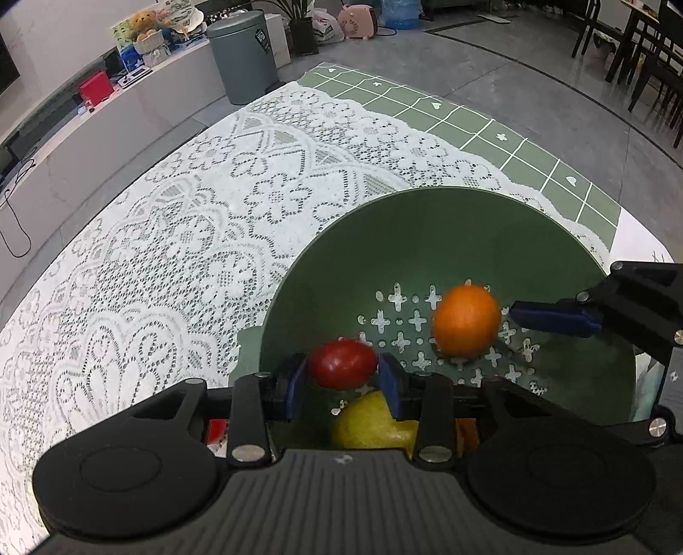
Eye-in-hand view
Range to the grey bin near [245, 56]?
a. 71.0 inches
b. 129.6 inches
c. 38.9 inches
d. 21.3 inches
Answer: c. 38.9 inches
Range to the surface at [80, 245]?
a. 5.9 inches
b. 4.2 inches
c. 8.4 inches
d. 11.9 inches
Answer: d. 11.9 inches
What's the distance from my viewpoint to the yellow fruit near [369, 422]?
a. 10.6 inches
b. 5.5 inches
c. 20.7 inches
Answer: b. 5.5 inches
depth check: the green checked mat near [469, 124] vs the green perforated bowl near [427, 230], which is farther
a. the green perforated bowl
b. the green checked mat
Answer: b. the green checked mat
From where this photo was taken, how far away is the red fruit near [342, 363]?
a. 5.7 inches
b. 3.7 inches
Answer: a. 5.7 inches
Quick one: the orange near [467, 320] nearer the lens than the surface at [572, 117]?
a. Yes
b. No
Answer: a. Yes
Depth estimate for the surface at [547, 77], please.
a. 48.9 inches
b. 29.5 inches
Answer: a. 48.9 inches
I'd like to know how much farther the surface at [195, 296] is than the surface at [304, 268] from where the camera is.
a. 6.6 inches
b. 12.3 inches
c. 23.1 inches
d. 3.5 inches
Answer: d. 3.5 inches
